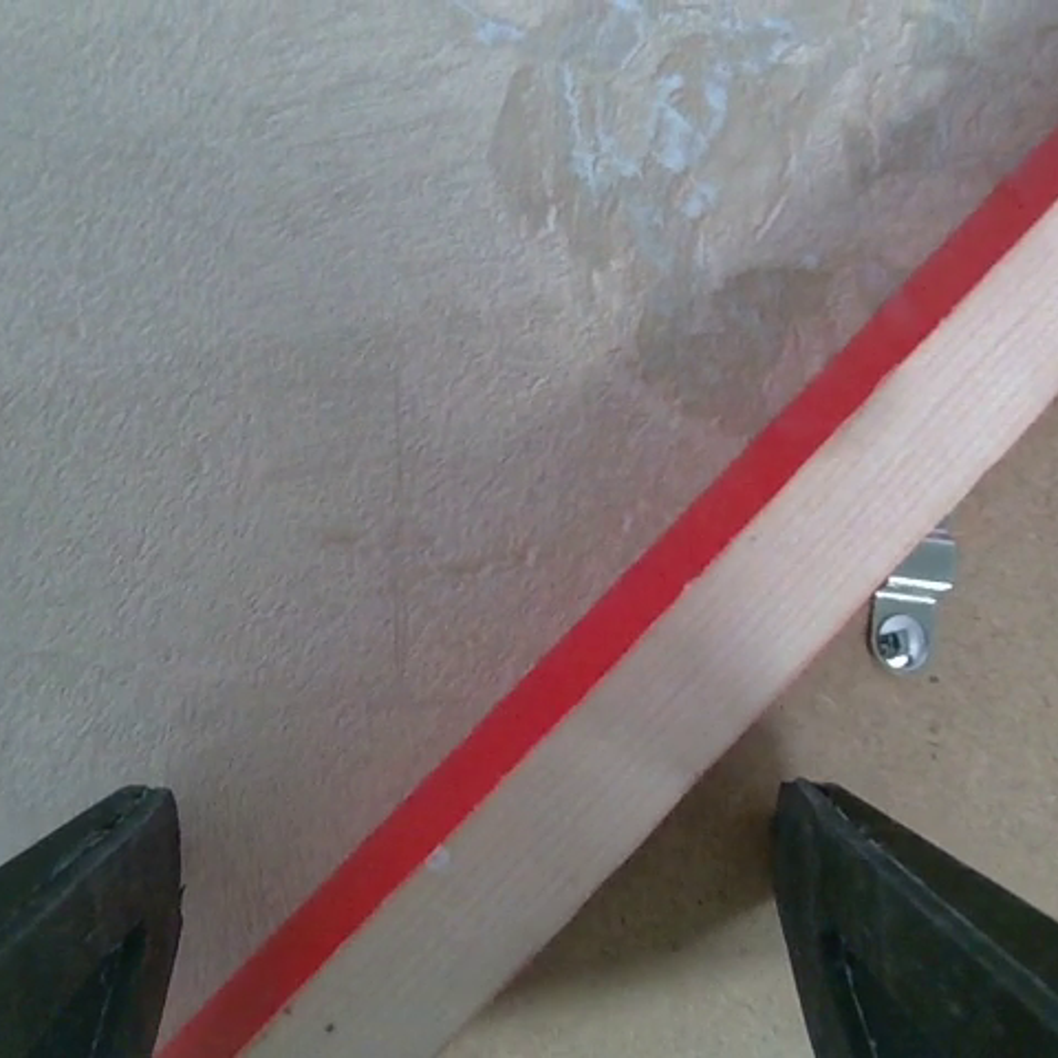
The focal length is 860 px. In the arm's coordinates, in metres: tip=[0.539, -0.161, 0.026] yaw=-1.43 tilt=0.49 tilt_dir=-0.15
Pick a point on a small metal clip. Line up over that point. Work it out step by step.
Small metal clip: at (907, 605)
Spot straight below the gripper: (477, 836)
Gap right in the picture ≈ 0.052 m
Gap up in the picture ≈ 0.025 m
Picture right, in the arm's axes = (cos(yaw), sin(yaw)) = (cos(-1.43), sin(-1.43)) = (0.140, -0.990)
Picture up, in the arm's axes = (-sin(yaw), cos(yaw)) = (0.990, 0.140)
Move = gap right × picture right + gap up × picture up = 0.052 × (0.140, -0.990) + 0.025 × (0.990, 0.140) = (0.032, -0.048) m
Goal = tip + move = (0.539, -0.161) + (0.032, -0.048) = (0.571, -0.209) m
Distance to move = √(0.032² + (-0.048)²) = 0.058 m
Lined up before the move (within 0.02 m)? 0.058 ≥ 0.02, so no
